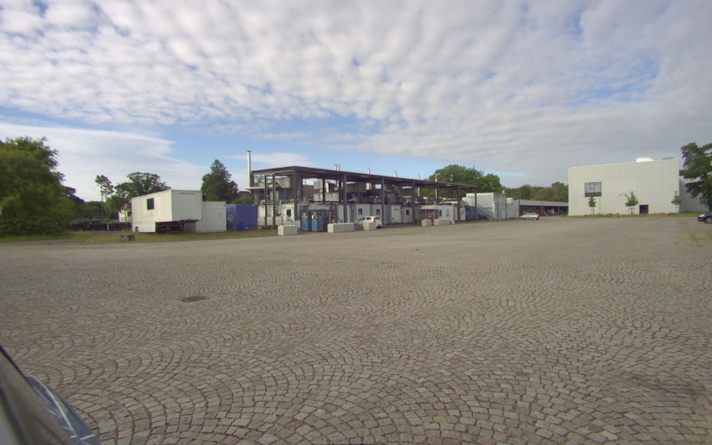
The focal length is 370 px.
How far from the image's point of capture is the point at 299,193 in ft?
144

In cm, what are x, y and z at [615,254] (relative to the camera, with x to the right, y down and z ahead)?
(855, 106, 1195)

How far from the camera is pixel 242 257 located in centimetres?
1554

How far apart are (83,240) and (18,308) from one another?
2623cm

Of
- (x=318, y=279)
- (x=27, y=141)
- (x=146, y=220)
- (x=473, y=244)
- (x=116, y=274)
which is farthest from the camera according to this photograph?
(x=27, y=141)

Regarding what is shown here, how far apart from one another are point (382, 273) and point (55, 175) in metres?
50.2

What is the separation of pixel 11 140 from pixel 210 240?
88.7 feet

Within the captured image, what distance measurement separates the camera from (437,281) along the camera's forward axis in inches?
344

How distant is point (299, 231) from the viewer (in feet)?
117

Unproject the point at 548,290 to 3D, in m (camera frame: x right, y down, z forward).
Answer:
(3.90, 1.34, 7.30)

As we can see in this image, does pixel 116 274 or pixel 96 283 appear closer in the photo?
pixel 96 283

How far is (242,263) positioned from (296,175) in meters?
26.9

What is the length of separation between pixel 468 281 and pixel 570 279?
2277 mm

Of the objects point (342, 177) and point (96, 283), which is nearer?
point (96, 283)

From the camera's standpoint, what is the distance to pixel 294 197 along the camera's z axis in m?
43.5

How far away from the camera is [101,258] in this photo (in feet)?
53.1

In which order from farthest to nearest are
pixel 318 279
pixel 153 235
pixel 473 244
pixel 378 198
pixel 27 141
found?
pixel 378 198, pixel 27 141, pixel 153 235, pixel 473 244, pixel 318 279

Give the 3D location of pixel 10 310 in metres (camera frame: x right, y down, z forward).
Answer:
(-6.51, 1.66, 7.08)

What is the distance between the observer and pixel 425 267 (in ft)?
36.4

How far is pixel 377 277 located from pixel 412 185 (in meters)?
48.7

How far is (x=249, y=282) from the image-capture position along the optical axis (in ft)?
32.7

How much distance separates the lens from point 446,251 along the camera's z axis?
47.6ft
